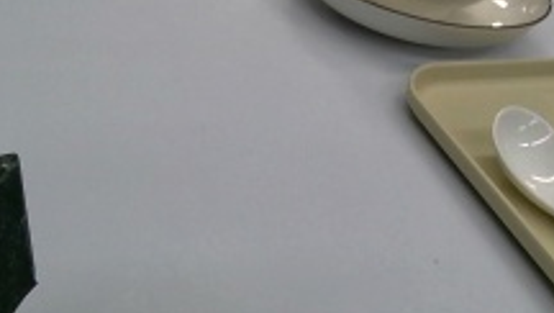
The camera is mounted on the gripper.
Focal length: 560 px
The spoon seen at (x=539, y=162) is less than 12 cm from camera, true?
nope
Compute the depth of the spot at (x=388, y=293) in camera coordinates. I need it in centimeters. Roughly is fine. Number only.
21
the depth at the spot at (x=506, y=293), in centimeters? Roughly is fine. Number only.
22
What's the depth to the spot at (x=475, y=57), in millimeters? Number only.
365
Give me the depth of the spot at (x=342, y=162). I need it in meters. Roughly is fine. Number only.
0.27
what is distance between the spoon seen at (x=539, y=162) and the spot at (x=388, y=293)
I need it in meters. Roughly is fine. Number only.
0.11
